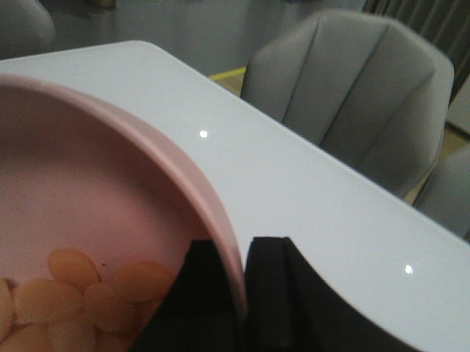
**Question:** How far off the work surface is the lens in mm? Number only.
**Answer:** 354

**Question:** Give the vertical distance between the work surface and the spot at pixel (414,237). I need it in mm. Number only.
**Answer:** 0

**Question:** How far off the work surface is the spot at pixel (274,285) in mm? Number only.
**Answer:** 280

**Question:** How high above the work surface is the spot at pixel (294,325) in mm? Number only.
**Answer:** 284

